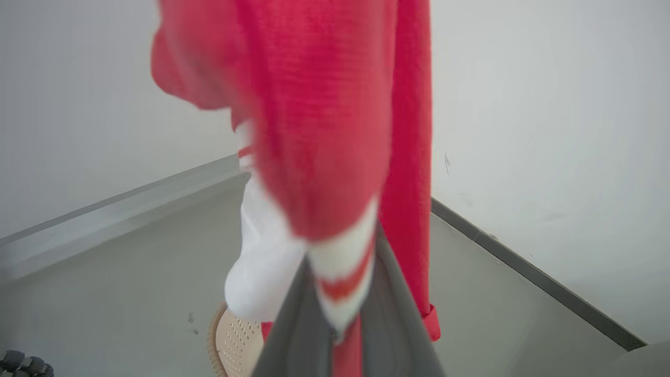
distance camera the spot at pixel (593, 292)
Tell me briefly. 545 mm, roughly.
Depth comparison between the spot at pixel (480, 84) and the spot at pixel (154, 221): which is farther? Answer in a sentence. That would be the spot at pixel (154, 221).
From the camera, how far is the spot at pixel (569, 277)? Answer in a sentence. That's 571 mm.
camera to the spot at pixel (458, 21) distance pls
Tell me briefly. 552 mm, roughly.
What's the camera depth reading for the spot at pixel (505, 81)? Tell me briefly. Close to 531 mm.
